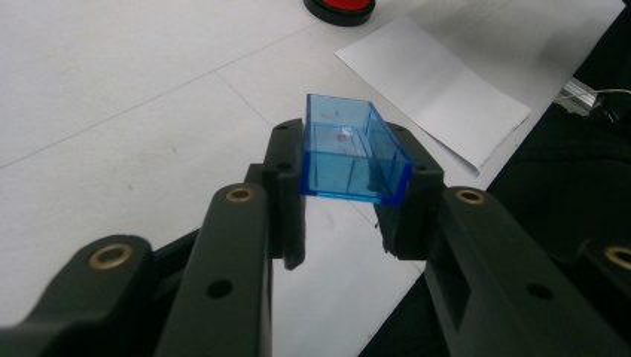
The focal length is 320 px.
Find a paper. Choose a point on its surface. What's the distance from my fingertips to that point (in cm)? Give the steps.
Where the fingertips would meet: at (329, 164), depth ≈ 10.8 cm
Paper: at (465, 113), depth ≈ 27.1 cm
Ahead = object depth − fingertip depth = 27.1 − 10.8 = 16.3 cm
Right of the fingertips ≈ 12.1 cm
Down from the fingertips ≈ -5.0 cm
Straight-line distance = √(ahead² + right² + down²) = √(16.3² + 12.1² + (-5.0)²) = 20.9 cm
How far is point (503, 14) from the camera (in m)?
0.37
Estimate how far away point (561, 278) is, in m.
0.06
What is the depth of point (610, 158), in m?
0.26
